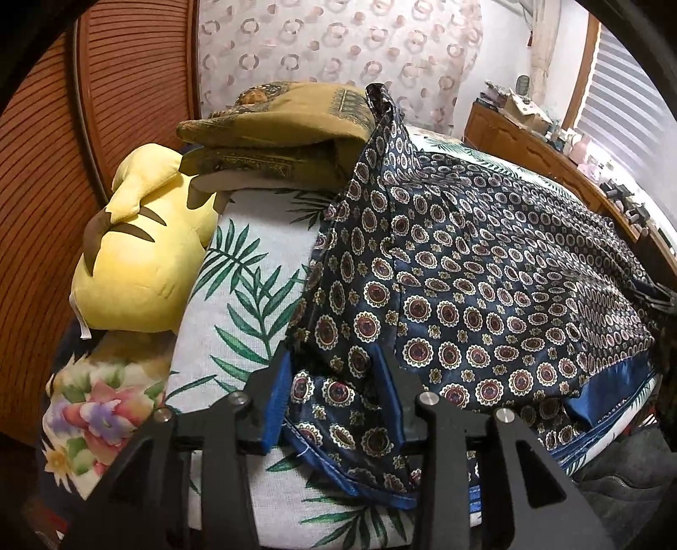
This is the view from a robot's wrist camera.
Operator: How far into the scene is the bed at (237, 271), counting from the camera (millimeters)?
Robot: The depth is 151 millimeters.
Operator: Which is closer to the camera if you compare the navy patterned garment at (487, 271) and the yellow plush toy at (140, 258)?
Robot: That's the navy patterned garment.
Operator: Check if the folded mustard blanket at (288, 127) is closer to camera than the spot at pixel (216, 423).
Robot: no
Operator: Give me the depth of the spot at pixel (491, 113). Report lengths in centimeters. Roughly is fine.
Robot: Looks like 154 centimeters.
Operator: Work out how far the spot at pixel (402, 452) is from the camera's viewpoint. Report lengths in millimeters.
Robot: It's 64 millimeters away.
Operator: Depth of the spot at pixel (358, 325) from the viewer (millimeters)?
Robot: The camera is 123 millimeters from the spot at pixel (358, 325).
